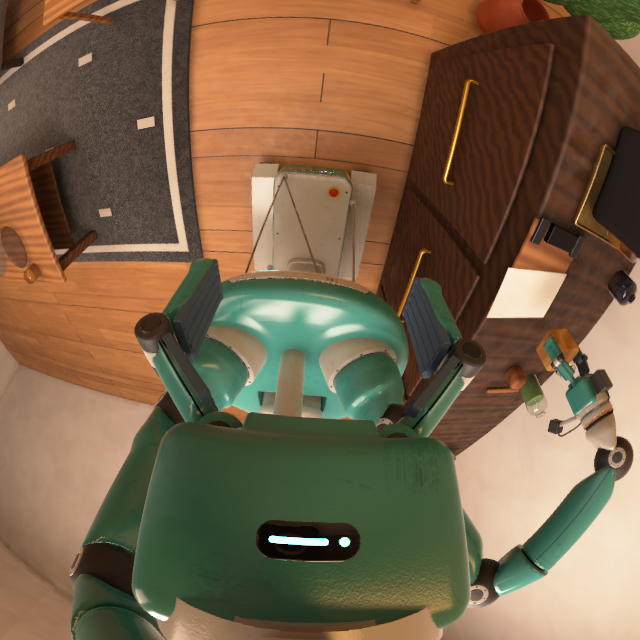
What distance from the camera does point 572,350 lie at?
13.32 inches

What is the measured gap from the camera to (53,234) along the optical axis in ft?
3.419

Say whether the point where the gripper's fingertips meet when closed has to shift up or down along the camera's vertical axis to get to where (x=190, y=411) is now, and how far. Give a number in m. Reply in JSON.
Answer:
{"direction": "down", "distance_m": 0.045}

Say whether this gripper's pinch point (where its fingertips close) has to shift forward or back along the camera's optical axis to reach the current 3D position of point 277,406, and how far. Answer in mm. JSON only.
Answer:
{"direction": "forward", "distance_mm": 332}

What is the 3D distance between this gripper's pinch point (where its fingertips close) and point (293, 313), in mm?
360

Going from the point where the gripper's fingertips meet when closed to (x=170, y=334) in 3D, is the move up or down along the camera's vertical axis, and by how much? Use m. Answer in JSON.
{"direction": "down", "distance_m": 0.022}

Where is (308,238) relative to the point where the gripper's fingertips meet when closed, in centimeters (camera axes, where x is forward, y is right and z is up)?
(96.5, -4.5, 31.9)

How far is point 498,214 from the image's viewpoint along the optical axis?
462mm

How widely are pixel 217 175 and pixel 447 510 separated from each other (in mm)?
1364

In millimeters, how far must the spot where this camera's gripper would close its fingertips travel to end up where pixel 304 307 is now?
351

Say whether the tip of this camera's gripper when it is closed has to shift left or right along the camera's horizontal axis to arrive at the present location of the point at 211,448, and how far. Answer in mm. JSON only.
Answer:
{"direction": "left", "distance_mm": 20}

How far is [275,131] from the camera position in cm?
96.2

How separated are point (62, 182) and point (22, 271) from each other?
22.68 inches

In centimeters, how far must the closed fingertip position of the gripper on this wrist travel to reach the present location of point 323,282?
36.6

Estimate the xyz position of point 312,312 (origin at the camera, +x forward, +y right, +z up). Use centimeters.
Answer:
(49.1, -1.3, 1.3)

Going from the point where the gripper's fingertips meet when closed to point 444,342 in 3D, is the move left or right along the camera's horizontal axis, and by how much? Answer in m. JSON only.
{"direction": "right", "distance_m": 0.050}

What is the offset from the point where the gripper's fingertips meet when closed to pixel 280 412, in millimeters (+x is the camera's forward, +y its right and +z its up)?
(319, -66, -178)

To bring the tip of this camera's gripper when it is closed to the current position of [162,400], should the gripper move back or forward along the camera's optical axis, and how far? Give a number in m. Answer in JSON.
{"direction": "forward", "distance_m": 0.273}

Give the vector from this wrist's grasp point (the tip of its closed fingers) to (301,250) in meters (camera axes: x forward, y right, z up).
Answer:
(1.005, -0.076, 0.278)

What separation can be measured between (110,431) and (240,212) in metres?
3.055
